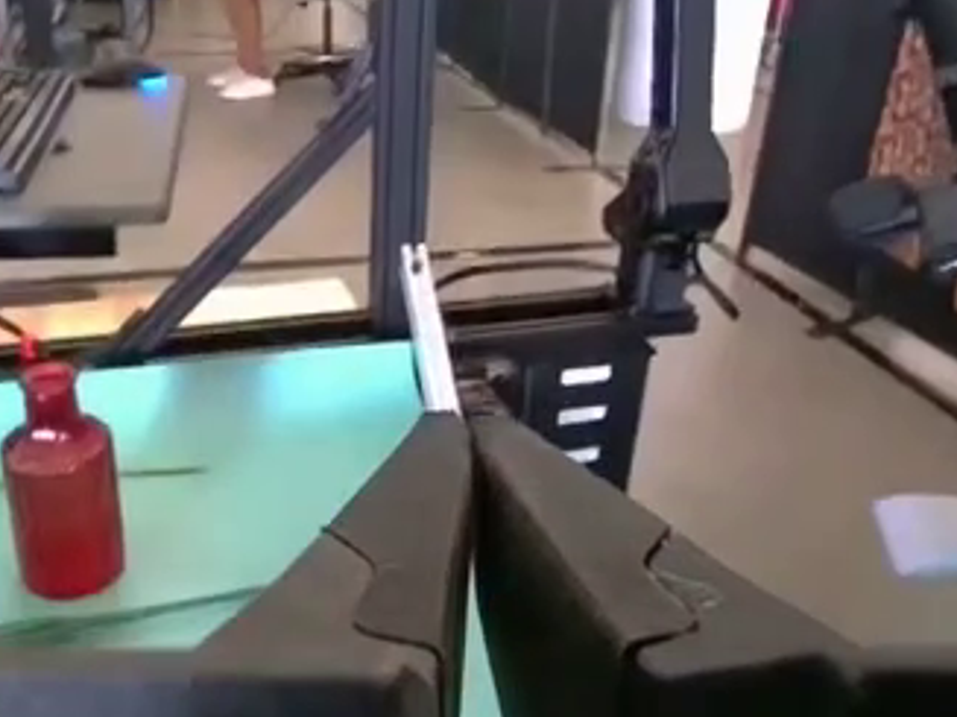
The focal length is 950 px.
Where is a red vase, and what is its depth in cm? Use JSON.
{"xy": [65, 481], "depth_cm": 49.8}
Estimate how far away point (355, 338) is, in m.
0.775
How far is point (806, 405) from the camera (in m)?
2.266
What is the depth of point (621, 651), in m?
0.059
